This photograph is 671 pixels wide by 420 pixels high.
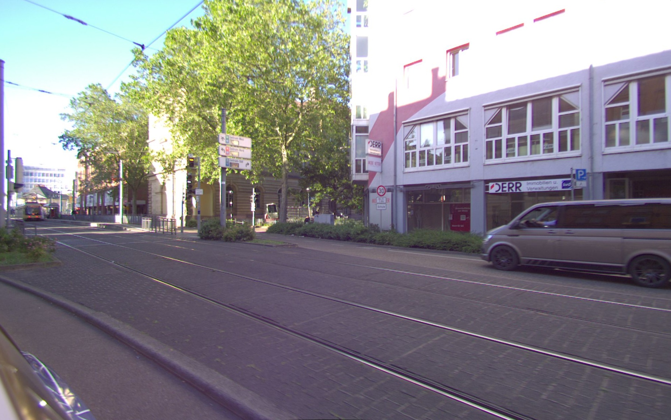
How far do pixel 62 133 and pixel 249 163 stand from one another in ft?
143

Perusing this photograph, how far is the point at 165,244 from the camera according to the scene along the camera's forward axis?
48.1ft

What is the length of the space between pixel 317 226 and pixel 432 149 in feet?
27.4

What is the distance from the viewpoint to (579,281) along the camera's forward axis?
7.64 m

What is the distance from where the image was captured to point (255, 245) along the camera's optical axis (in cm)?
1384

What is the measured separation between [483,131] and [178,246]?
1402cm

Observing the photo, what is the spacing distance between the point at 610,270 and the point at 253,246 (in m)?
10.9

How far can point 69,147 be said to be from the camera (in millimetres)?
48069

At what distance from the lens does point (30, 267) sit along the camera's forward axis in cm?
837

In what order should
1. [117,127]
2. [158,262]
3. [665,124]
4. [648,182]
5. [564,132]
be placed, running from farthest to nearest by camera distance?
[117,127] → [648,182] → [564,132] → [665,124] → [158,262]

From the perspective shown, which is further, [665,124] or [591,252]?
[665,124]

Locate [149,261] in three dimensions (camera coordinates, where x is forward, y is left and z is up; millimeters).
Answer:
(9432, 4891, -1384)

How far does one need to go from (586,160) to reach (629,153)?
1254mm

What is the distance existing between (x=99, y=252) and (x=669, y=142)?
763 inches

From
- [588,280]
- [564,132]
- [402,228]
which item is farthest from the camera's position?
[402,228]

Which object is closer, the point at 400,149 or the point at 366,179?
the point at 400,149

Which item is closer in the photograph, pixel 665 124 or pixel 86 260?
pixel 86 260

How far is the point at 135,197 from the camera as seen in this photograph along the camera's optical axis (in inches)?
2168

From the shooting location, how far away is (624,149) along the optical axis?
494 inches

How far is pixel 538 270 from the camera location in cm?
888

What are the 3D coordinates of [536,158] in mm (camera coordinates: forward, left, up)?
(14465, -8562, 2047)

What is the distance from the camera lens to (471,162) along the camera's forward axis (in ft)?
54.0

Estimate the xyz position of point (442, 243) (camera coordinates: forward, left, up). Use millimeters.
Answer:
(15032, -4864, -1461)
